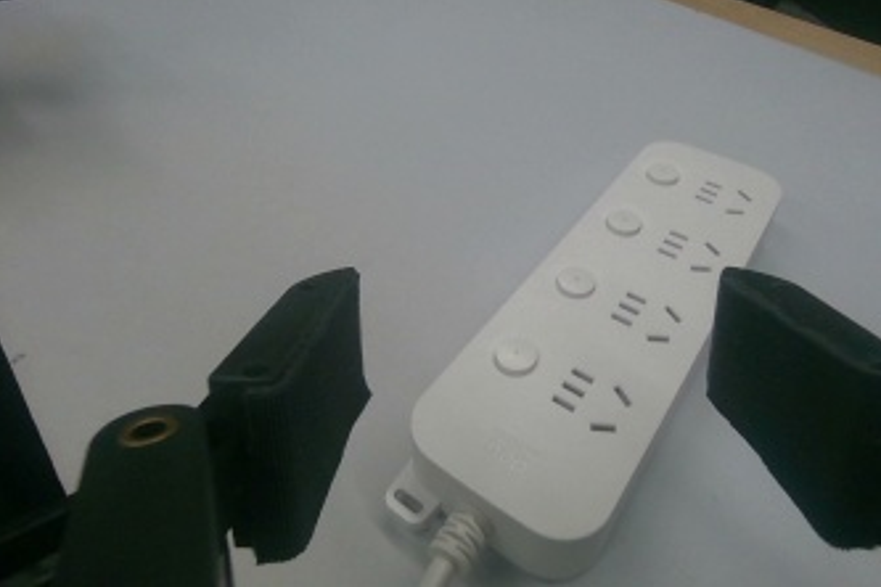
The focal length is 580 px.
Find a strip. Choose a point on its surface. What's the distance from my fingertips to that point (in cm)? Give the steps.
Where the fingertips would meet: at (518, 302), depth ≈ 11.2 cm
Strip: at (601, 350), depth ≈ 19.6 cm
Forward = object depth - fingertip depth = 19.6 - 11.2 = 8.4 cm
Right of the fingertips ≈ 3.5 cm
Down from the fingertips ≈ 2.1 cm
Total distance = sqrt(forward^2 + right^2 + down^2) = sqrt(8.4^2 + 3.5^2 + 2.1^2) = 9.3 cm
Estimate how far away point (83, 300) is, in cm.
25.5
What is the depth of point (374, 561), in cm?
18.1
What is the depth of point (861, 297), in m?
0.259
